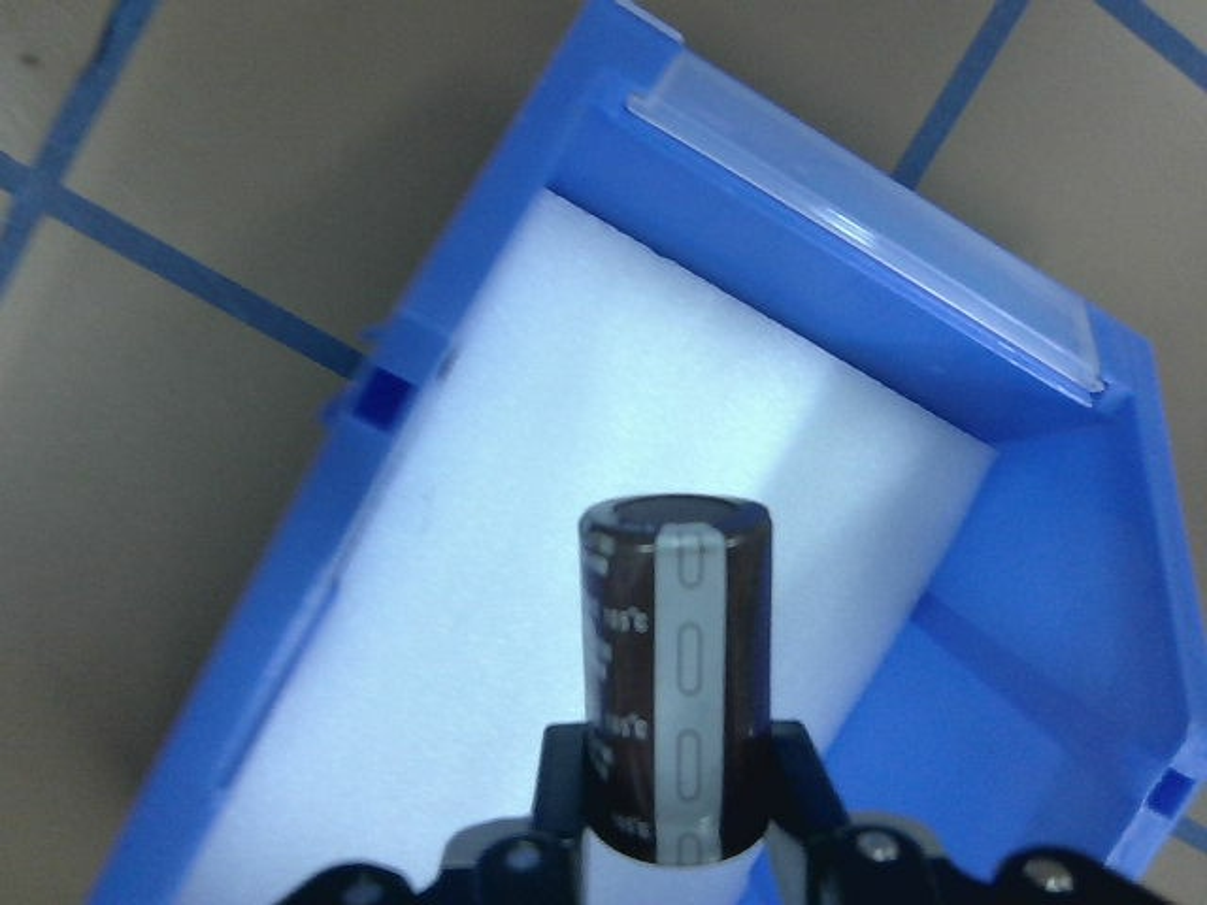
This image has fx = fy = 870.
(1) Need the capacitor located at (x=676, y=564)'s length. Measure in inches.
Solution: 2.2
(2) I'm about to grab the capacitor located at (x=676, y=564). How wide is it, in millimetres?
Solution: 28
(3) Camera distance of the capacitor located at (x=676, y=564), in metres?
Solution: 0.124
